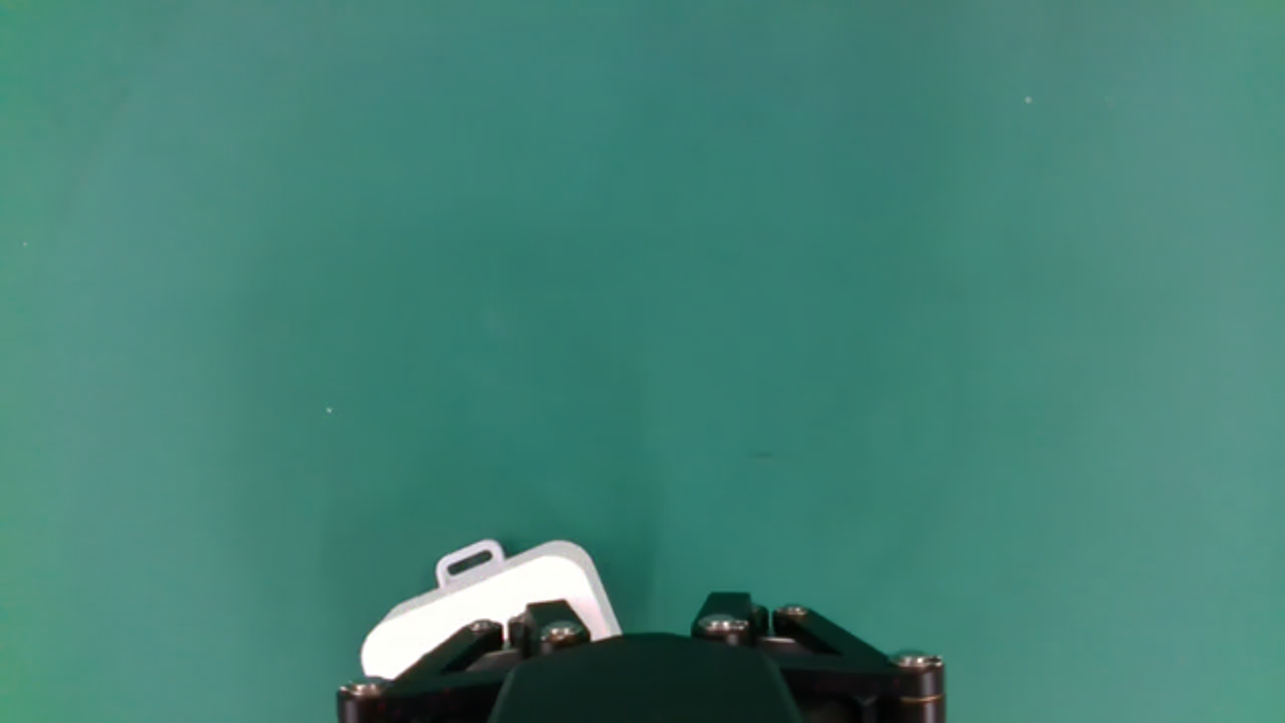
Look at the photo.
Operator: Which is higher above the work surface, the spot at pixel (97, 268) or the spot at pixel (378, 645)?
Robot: The spot at pixel (378, 645)
